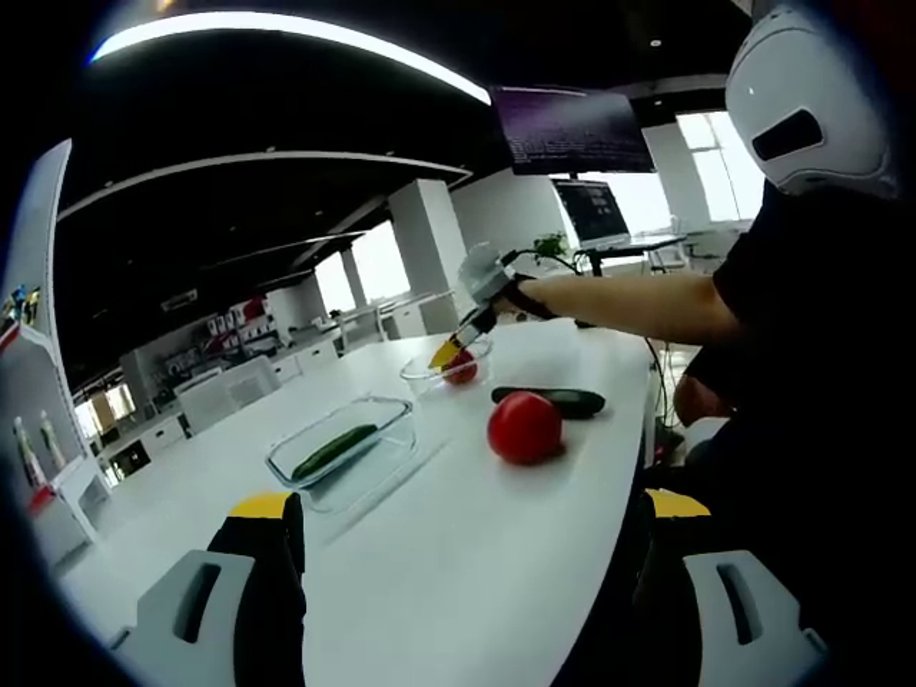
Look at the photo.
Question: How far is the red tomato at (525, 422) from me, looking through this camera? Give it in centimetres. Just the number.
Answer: 27.4

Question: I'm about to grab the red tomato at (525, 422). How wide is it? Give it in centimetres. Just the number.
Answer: 7.2

